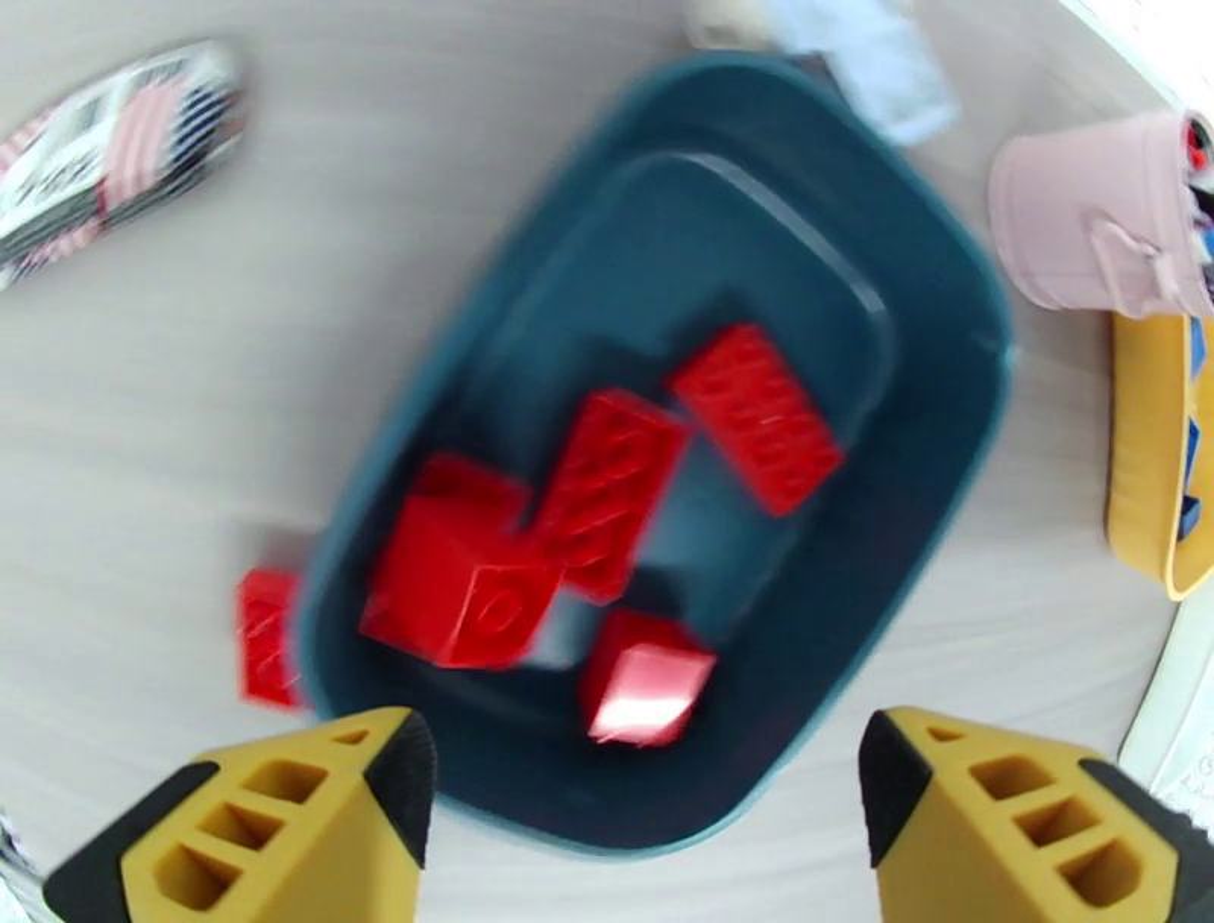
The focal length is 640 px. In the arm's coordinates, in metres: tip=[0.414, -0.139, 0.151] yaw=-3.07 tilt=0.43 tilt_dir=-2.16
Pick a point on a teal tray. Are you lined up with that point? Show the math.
Teal tray: pixel (927, 349)
Going straight down, the gripper lands at: (542, 573)
Offset right in the picture ≈ 0.145 m
Offset up in the picture ≈ 0.068 m
Picture right, in the arm's axes = (cos(yaw), sin(yaw)) = (cos(-3.07), sin(-3.07)) = (-0.997, -0.072)
Picture up, in the arm's axes = (-sin(yaw), cos(yaw)) = (0.072, -0.997)
Move = offset right × picture right + offset up × picture up = 0.145 × (-0.997, -0.072) + 0.068 × (0.072, -0.997) = (-0.140, -0.078) m
Target = tip + move = (0.414, -0.139) + (-0.140, -0.078) = (0.274, -0.217) m
Distance to move = √((-0.140)² + (-0.078)²) = 0.160 m
Lined up (within 0.02 m)? 0.160 ≥ 0.02, so no
